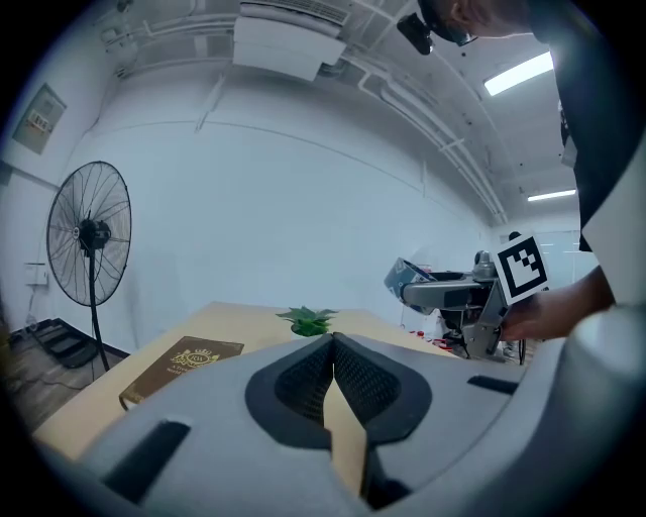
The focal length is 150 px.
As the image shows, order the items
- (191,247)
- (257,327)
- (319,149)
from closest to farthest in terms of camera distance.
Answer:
(257,327), (191,247), (319,149)

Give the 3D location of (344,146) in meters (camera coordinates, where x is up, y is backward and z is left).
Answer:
(1.078, -1.271, -0.178)

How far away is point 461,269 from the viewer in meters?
2.102

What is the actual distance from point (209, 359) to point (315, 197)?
1.180 metres

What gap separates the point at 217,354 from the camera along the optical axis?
0.781 ft

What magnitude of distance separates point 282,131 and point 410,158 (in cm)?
159.6

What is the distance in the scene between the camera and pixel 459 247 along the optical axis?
207.2cm

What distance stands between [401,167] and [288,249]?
1624 millimetres

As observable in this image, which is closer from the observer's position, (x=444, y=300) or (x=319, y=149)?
(x=444, y=300)

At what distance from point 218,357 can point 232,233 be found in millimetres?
915

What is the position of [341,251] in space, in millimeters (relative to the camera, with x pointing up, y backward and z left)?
(57, -1256, -129)

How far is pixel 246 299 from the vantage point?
3.238ft

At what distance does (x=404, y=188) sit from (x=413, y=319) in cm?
146.5

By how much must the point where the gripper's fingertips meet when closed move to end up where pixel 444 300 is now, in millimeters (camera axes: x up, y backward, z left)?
(4, -40, -131)

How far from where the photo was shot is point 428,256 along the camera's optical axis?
141.3 centimetres

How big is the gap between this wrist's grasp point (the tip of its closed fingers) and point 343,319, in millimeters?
730

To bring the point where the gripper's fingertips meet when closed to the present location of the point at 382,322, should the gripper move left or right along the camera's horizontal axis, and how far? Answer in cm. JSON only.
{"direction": "right", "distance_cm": 29.3}

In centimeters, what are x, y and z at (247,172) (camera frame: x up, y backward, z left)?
(64.3, -97.0, 58.0)

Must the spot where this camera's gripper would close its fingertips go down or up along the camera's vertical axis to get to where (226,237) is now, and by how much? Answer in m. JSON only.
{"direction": "up", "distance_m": 0.198}

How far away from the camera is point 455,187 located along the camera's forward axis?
209.1 centimetres

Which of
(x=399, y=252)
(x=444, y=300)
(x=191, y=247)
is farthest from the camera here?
(x=399, y=252)

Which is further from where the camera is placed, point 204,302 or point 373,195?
point 373,195

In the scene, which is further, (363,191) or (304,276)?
(363,191)

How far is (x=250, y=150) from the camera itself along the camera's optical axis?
3.176ft

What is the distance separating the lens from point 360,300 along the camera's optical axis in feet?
4.371

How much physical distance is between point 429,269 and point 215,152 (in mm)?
2124

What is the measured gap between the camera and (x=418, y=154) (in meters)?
1.701
